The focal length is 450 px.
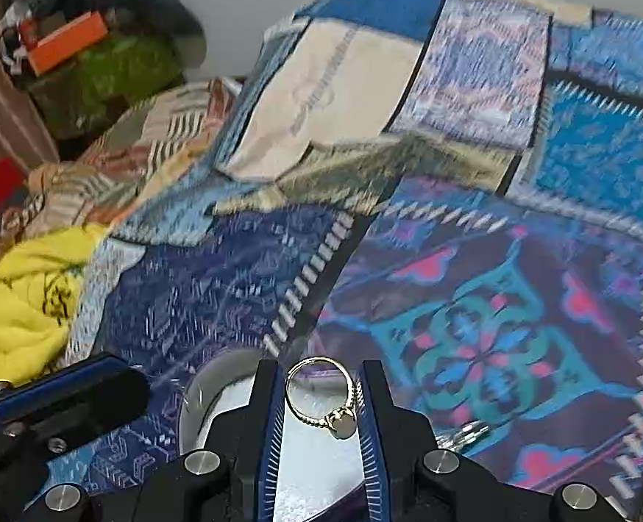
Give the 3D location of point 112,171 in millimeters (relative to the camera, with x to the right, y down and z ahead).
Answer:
(-458, -197, 910)

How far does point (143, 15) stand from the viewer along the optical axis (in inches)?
53.12

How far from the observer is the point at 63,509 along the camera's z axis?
0.192ft

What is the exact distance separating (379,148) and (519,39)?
0.949 ft

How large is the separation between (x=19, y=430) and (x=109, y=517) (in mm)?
58

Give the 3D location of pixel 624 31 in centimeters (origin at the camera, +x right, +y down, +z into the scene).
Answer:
(43.9, -33.1, 48.7)

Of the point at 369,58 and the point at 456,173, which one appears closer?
the point at 456,173

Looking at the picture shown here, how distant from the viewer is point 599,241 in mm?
245

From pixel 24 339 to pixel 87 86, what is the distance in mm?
1221

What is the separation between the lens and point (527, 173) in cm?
34.4

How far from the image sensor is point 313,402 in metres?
0.206

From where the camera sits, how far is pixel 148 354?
0.272 metres

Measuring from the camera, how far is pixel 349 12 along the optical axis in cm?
60.6

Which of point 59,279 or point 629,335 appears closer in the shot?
point 629,335

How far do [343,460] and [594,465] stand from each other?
0.385 ft

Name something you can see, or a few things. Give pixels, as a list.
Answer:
- pale stone (340, 424)

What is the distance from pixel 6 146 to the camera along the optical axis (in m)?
1.428

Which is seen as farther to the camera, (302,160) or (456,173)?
(302,160)
